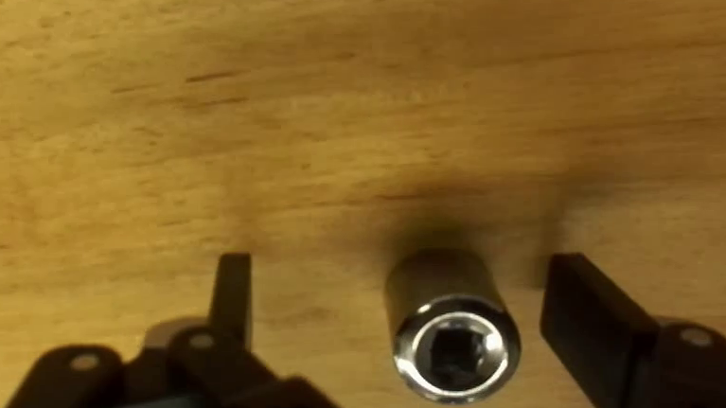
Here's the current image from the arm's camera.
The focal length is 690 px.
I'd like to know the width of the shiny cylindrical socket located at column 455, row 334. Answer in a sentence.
The shiny cylindrical socket located at column 455, row 334 has a width of 2.5 cm.
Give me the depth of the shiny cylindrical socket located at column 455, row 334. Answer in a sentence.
The estimated depth of the shiny cylindrical socket located at column 455, row 334 from the camera is 14.8 cm.
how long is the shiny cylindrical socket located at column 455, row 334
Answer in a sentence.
The overall length of the shiny cylindrical socket located at column 455, row 334 works out to 3.6 cm.
